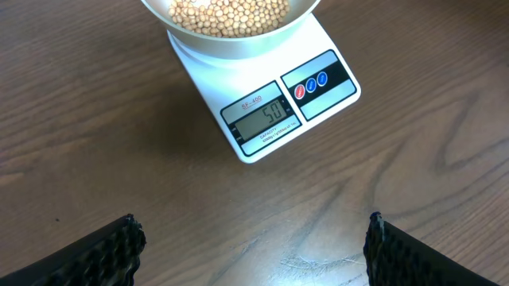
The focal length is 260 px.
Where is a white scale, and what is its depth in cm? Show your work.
Pixel: (273, 92)
Edges: (205, 101), (324, 30)
Size in the image = √((324 - 205)² + (101 - 30)²) = 139 px
Physical size ≈ 15.2 cm
Distance from the camera = focal length · physical size / size in the image = 260 · 15.2 / 139 = 28.4 cm
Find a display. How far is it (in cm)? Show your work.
Pixel: (271, 114)
Edges: (239, 131), (282, 107)
Size in the image = √((282 - 239)² + (131 - 107)²) = 49 px
Physical size ≈ 5.2 cm
Distance from the camera = focal length · physical size / size in the image = 260 · 5.2 / 49 = 27.6 cm
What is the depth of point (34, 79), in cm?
28.1
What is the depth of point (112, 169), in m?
0.267
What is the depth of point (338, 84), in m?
0.280
